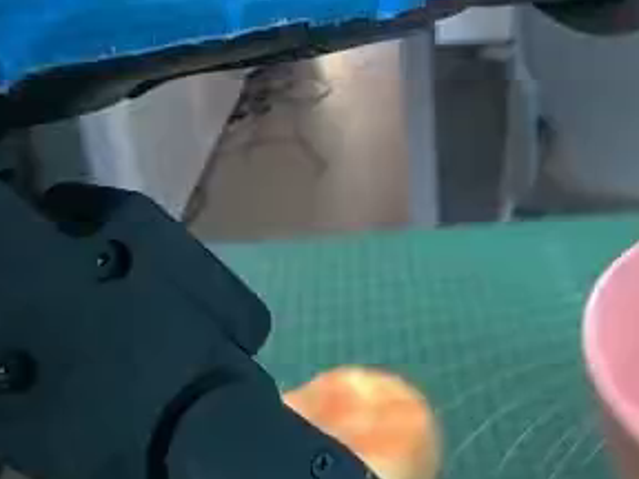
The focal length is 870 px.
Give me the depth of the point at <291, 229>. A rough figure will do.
2.0m
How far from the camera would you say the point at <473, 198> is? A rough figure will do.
1.6m
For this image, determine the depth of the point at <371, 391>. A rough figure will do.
0.4m
